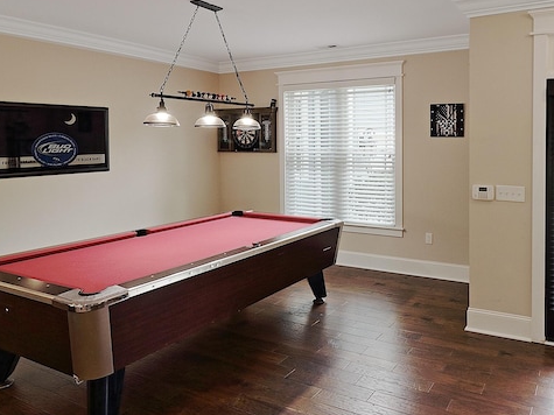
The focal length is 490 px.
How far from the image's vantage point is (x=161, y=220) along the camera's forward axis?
615 centimetres

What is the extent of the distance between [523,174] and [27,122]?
4387mm

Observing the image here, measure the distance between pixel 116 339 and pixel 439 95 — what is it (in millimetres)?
4223

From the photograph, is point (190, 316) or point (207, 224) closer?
point (190, 316)

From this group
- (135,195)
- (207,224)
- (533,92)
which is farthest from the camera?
(135,195)

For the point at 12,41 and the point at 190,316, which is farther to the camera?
the point at 12,41

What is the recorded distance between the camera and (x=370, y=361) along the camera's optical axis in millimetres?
3434

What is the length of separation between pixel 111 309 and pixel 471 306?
2850mm

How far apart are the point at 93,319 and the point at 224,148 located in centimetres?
478

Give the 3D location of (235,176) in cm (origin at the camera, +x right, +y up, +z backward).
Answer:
(-58, 44, -691)

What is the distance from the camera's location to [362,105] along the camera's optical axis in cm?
580

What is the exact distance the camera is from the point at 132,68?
5640 millimetres

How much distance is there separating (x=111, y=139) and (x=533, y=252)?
4.33m

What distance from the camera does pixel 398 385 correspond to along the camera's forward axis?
308cm

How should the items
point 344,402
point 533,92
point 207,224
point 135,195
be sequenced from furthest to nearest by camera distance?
point 135,195, point 207,224, point 533,92, point 344,402

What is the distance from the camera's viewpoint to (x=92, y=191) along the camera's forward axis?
209 inches

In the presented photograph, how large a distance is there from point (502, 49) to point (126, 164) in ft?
13.3

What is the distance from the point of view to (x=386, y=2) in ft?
12.6

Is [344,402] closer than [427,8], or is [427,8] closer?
[344,402]

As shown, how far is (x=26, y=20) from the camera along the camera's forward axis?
451 centimetres

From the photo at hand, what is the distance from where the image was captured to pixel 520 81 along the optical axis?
354cm

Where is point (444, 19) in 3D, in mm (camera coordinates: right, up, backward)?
(1533, 1719, -4318)

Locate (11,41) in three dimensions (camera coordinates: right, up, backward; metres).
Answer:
(-2.41, 1.52, -4.60)
